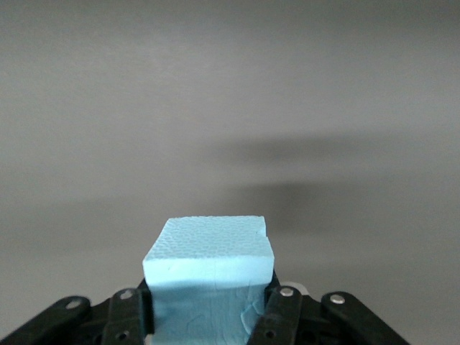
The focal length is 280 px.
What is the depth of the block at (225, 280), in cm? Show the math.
Real span ≈ 5.6 cm
Endpoints: (146, 280), (270, 280)
Span in pixels = 270 - 146 = 124 px
Distance = focal length * real span / span in pixels = 280 * 5.6 / 124 = 12.6 cm
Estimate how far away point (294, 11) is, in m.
0.32
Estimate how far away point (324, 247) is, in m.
0.40
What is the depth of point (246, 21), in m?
0.32
